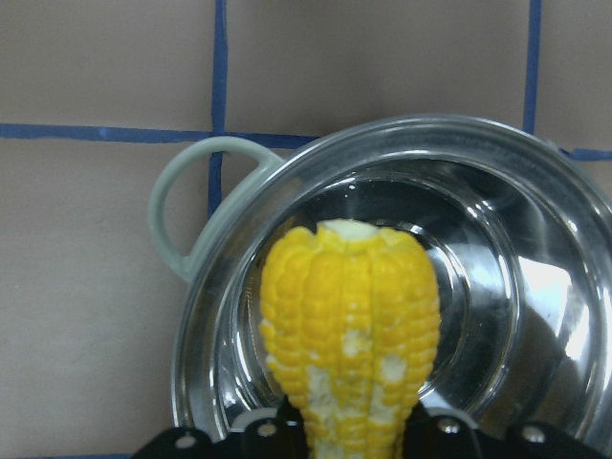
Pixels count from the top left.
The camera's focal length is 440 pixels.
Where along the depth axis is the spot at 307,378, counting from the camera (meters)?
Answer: The depth is 0.106 m.
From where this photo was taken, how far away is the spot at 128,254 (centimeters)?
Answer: Estimated at 31.6 cm.
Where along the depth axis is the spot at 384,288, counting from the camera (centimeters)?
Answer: I'd say 10.2 cm.
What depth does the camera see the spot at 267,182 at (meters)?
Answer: Somewhere near 0.192 m.
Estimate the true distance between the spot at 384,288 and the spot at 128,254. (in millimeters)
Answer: Looks like 259 mm.
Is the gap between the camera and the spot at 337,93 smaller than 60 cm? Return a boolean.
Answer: true
